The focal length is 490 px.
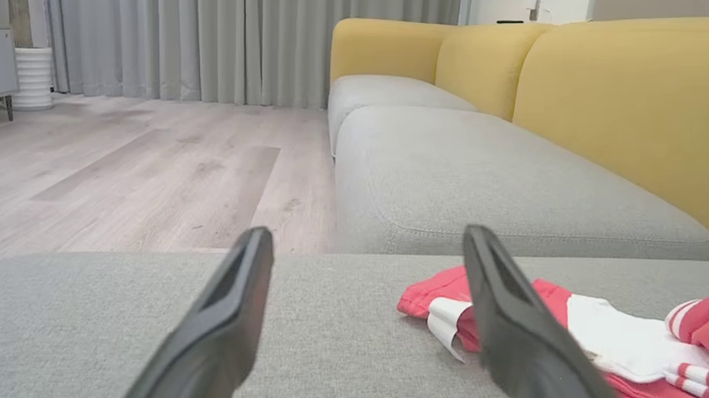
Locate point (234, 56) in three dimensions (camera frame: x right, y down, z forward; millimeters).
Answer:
(-859, -1028, 3521)

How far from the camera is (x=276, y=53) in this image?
3539mm

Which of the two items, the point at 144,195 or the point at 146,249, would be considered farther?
the point at 144,195

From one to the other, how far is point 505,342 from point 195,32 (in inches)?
148.13

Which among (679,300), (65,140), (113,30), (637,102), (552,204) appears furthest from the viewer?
(113,30)

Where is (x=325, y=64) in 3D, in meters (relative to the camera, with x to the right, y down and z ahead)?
(-0.213, -0.989, 3.584)

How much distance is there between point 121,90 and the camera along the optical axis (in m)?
3.533

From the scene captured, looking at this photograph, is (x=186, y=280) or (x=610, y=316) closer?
(x=610, y=316)

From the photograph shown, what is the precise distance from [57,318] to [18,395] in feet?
0.263

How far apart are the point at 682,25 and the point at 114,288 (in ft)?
3.750

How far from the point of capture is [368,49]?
2799 millimetres

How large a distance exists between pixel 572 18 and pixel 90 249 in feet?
6.160

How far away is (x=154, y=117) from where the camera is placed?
2.913m

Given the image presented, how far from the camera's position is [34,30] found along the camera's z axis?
3.317m

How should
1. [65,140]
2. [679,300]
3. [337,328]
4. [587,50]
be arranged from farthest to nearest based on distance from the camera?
[65,140], [587,50], [679,300], [337,328]

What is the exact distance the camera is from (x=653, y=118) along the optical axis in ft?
3.155

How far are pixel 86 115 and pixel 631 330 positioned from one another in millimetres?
3107

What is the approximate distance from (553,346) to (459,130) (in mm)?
1168

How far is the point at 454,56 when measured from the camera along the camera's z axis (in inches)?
95.22

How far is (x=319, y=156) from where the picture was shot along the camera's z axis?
7.607 feet

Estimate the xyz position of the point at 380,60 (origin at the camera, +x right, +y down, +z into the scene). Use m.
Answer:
(0.153, -0.800, 2.808)

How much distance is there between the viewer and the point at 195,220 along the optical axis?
58.71 inches

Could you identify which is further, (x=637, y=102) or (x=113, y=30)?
(x=113, y=30)
